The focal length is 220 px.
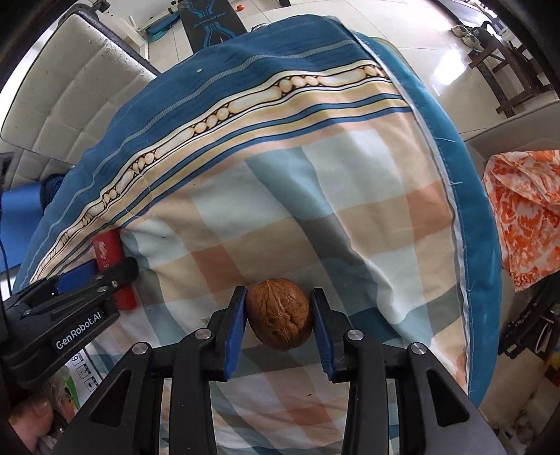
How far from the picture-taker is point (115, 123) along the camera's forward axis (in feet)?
0.397

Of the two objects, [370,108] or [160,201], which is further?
[160,201]

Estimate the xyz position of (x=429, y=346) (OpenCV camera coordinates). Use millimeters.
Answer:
(103, 73, 105)

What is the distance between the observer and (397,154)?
0.090m

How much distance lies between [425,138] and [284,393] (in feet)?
0.635

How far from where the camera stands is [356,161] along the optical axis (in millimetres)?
93

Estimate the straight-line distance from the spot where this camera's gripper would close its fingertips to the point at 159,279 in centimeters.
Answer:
8.6

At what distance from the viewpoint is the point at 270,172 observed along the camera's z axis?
0.099 metres

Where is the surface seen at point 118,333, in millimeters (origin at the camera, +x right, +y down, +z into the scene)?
(-154, 93, 153)

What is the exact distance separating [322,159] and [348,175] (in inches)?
0.56

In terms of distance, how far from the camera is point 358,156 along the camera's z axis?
0.304 feet

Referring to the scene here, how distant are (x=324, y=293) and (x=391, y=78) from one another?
0.430 ft

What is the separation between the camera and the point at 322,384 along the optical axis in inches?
5.09

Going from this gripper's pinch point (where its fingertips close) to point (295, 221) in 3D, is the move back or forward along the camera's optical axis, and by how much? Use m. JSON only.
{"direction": "back", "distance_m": 0.021}

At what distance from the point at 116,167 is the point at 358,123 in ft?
0.519

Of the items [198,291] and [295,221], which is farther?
[198,291]

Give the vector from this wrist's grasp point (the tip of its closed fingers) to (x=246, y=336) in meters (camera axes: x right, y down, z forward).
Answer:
(-0.021, 0.029, 0.004)

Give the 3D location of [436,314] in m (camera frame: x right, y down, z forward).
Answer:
(0.103, 0.049, 0.105)

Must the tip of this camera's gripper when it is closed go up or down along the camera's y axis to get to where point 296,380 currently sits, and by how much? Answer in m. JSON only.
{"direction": "down", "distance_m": 0.067}

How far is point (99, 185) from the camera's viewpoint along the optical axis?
12.5cm

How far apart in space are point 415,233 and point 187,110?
0.145 m

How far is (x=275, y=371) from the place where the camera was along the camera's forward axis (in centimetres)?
13.3

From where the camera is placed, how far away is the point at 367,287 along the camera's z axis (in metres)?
0.110

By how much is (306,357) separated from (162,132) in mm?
171

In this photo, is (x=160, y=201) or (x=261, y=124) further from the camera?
(x=160, y=201)
